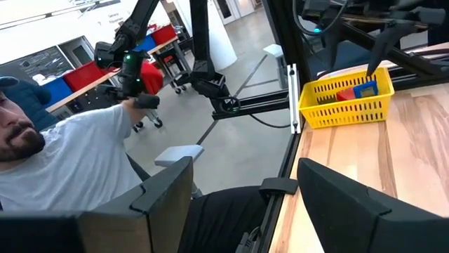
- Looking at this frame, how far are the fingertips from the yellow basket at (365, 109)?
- 36.3 centimeters
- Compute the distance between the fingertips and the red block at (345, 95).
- 41.2 centimeters
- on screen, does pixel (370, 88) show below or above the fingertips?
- above
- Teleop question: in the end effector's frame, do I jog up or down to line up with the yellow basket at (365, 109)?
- down
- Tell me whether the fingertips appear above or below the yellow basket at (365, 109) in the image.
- below
